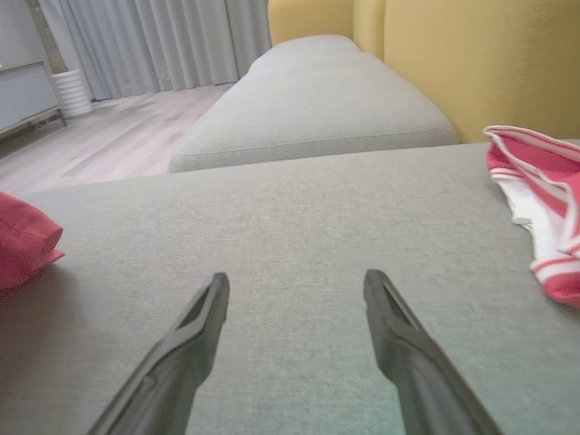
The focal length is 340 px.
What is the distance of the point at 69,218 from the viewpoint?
34.2 cm

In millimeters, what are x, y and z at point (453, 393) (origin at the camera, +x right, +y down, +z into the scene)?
(33, 35, 63)

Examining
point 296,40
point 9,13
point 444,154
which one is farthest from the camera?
point 9,13

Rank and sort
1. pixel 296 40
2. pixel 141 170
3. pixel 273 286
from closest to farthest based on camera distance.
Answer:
pixel 273 286, pixel 141 170, pixel 296 40

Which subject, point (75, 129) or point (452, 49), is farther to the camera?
point (75, 129)

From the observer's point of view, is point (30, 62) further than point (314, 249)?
Yes

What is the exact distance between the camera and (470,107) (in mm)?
618

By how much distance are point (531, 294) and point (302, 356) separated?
135mm

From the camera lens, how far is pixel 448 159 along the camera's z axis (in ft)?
1.172

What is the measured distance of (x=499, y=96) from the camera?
1.762 ft

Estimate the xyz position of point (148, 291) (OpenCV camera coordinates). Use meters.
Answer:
(-0.094, 0.049, 0.221)

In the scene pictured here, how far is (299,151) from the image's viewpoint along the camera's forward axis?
0.623 meters

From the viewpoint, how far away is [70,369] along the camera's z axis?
177 millimetres

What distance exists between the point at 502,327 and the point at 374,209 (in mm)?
132

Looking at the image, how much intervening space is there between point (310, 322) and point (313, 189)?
0.162 m

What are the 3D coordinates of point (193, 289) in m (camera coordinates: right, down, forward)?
(-0.063, 0.047, 0.217)

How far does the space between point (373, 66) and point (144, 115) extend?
90.01 inches

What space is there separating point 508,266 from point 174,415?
0.212m

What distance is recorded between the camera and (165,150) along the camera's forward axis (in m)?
1.878

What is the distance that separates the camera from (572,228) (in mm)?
179

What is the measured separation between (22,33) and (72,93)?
564 mm

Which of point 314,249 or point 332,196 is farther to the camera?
point 332,196

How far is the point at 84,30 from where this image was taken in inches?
139.63
